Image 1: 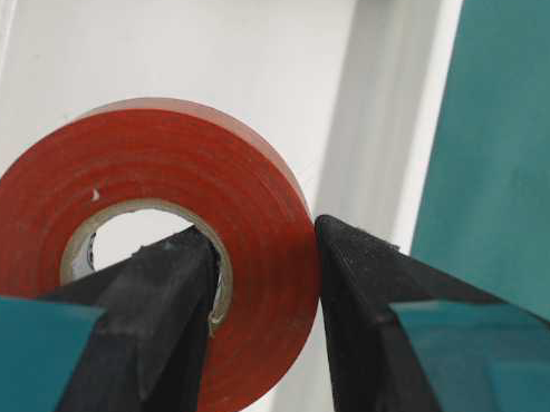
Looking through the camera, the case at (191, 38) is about 13.2 inches away.
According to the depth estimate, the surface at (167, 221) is 12.8 inches from the camera.
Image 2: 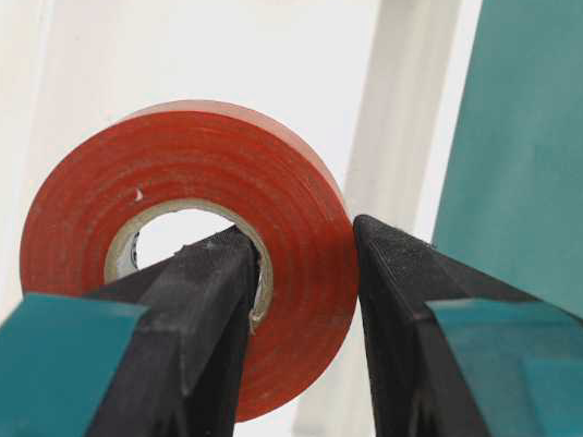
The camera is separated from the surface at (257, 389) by 6.1 inches.
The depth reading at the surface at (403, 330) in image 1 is 3.6 inches.
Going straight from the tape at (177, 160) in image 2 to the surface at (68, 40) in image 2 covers 9.2 inches.
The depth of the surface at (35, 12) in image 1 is 13.1 inches.
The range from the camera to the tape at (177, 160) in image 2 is 5.5 inches.
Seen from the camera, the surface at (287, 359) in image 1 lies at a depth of 6.0 inches.
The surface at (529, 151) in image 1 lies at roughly 13.5 inches from the camera.
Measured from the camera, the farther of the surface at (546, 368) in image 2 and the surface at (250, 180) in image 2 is the surface at (250, 180) in image 2.
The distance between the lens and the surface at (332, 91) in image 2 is 13.6 inches.
